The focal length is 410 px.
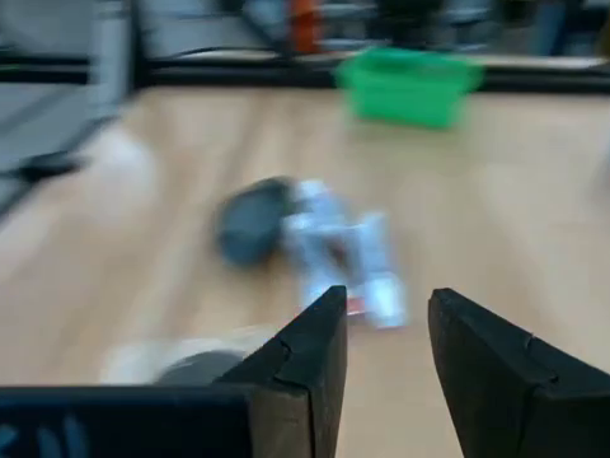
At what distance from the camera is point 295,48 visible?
22.07 inches

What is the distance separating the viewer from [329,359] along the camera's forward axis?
7.0 cm

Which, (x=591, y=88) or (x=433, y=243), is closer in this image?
(x=433, y=243)

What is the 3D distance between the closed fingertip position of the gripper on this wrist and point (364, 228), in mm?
187

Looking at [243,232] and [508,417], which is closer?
[508,417]

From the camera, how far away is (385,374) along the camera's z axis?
0.757 ft

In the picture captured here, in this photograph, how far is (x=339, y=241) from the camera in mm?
299

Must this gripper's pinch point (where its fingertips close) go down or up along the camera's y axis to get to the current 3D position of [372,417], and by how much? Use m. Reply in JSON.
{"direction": "down", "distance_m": 0.079}

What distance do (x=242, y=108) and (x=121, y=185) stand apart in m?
0.196

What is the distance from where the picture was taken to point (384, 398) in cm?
21.9

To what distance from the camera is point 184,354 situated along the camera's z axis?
24.6 cm

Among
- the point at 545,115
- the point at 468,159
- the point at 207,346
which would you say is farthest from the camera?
the point at 545,115

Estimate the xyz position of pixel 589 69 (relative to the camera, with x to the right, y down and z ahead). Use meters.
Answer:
(0.423, -0.239, 0.575)

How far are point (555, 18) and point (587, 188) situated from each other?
6.948 feet

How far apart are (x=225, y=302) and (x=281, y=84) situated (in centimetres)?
39.0

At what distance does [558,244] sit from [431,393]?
0.177 meters

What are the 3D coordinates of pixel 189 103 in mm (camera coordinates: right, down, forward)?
(-145, -160, 544)

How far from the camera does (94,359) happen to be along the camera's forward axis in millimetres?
248

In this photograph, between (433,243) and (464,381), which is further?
(433,243)

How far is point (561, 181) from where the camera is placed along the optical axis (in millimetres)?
378

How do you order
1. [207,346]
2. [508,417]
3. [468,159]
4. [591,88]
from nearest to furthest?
[508,417] < [207,346] < [468,159] < [591,88]

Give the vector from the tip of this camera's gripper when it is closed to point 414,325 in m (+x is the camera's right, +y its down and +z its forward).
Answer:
(0.049, 0.042, 0.149)

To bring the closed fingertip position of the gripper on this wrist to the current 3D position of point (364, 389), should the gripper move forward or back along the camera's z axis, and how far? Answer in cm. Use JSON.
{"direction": "forward", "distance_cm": 11.7}

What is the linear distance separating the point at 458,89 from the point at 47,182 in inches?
16.56

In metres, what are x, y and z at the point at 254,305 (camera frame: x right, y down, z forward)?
(-0.032, 0.051, 0.275)

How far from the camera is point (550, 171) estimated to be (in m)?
0.393

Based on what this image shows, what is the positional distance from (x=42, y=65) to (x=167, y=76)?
0.177 m
